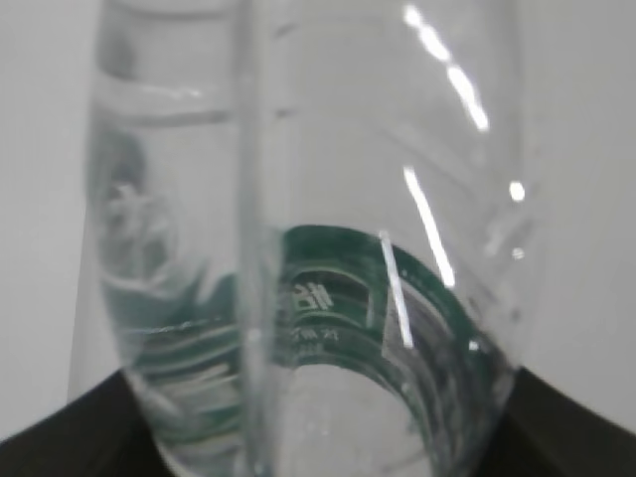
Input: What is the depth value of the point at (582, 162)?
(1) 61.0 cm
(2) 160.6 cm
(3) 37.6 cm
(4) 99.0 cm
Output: 3
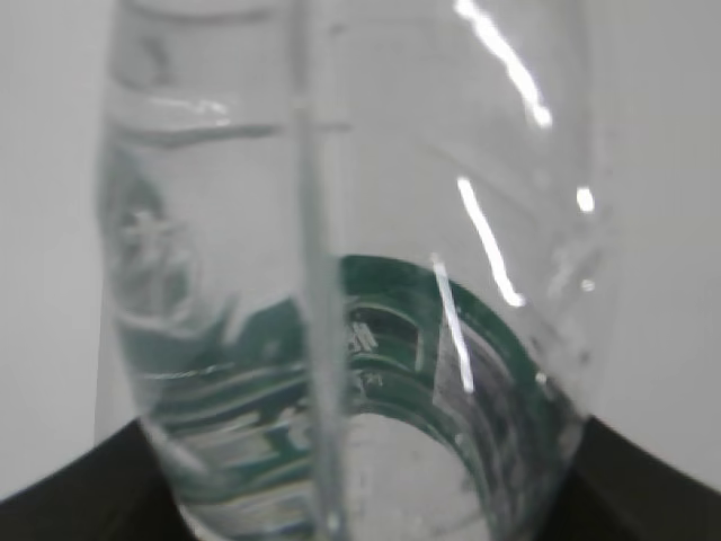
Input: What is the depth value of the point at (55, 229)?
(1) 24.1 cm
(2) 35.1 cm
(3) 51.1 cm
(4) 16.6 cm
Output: 2
